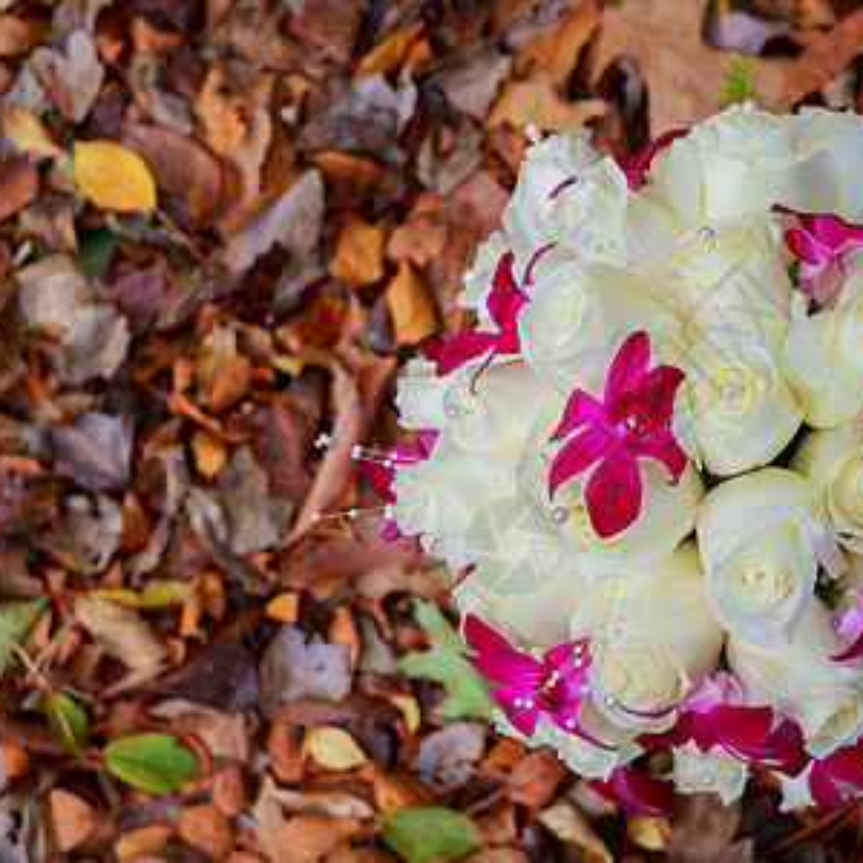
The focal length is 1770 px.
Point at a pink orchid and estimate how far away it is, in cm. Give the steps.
Pixel: (619, 435)
Opposite edges: (594, 530), (645, 335)
Size in pixels = √((645 - 594)² + (530 - 335)²) = 202 px
True size ≈ 6.6 cm
Depth = focal length × true size / size in pixels = 1770 × 6.6 / 202 = 57.8 cm
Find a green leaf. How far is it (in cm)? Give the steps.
Pixel: (447, 668)
Opposite edges: (415, 608), (487, 720)
Size in pixels = √((487 - 415)² + (720 - 608)²) = 133 px
True size ≈ 6.5 cm
Depth = focal length × true size / size in pixels = 1770 × 6.5 / 133 = 86.5 cm
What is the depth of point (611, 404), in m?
0.58
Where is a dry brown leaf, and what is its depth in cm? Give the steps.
Pixel: (542, 104)
Opposite edges: (493, 104), (605, 107)
Size in pixels = √((605 - 493)² + (107 - 104)²) = 112 px
True size ≈ 5.6 cm
Depth = focal length × true size / size in pixels = 1770 × 5.6 / 112 = 88.5 cm
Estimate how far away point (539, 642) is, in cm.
62.0
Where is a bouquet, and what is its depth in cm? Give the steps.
Pixel: (732, 461)
Opposite edges: (686, 133), (789, 806)
Size in pixels = √((789 - 686)² + (806 - 133)²) = 681 px
True size ≈ 23.0 cm
Depth = focal length × true size / size in pixels = 1770 × 23.0 / 681 = 59.8 cm
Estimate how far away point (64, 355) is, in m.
0.90
